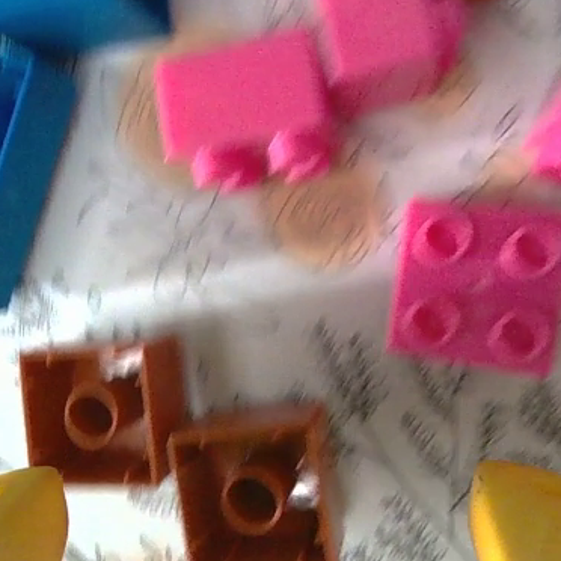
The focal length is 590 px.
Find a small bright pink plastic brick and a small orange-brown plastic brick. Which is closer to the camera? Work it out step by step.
Small bright pink plastic brick: pixel (483, 269), depth ≈ 11.2 cm
Small orange-brown plastic brick: pixel (103, 406), depth ≈ 14.0 cm
Comparison: 11.2 < 14.0
Closer: small bright pink plastic brick
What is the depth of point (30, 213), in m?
0.150
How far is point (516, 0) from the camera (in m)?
0.129
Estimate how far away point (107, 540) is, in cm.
15.3
